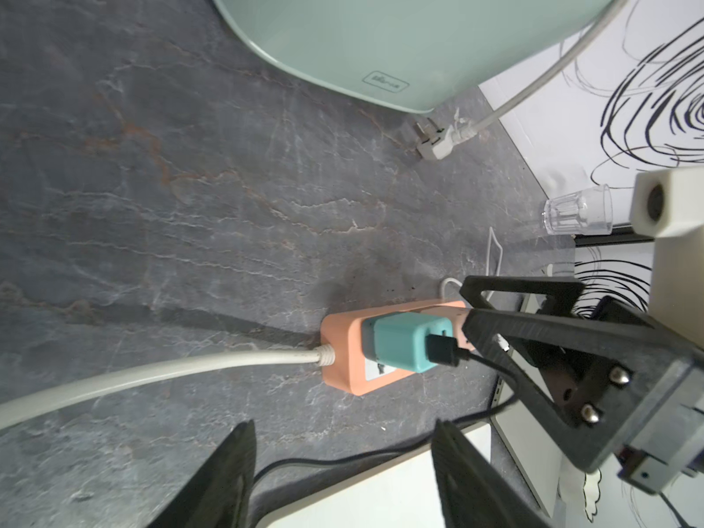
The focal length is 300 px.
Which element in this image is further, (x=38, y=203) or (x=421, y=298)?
(x=421, y=298)

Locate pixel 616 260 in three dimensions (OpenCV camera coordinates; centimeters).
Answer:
(63.0, -0.8, 72.5)

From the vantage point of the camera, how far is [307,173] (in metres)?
0.211

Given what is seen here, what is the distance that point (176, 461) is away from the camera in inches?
5.88

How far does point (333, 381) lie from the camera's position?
20.7cm

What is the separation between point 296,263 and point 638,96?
52.9 centimetres

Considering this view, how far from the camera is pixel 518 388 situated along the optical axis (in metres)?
0.152

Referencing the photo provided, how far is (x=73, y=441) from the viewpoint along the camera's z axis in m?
0.123

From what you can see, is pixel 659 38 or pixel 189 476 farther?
pixel 659 38

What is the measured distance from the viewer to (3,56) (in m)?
0.114

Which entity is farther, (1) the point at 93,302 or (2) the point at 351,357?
(2) the point at 351,357

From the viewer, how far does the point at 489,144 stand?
1.388ft

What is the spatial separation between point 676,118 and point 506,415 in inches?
18.18

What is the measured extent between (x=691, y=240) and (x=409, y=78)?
178 mm

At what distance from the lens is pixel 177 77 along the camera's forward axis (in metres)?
0.156

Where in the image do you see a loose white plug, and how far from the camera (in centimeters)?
(439, 141), 27.5 centimeters

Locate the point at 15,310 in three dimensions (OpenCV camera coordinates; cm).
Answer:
(-13.5, 1.7, 11.3)

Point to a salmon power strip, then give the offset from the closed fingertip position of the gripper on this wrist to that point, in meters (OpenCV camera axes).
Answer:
(339, 360), offset (-0.006, 0.011, 0.107)

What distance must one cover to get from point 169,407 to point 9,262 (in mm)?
89
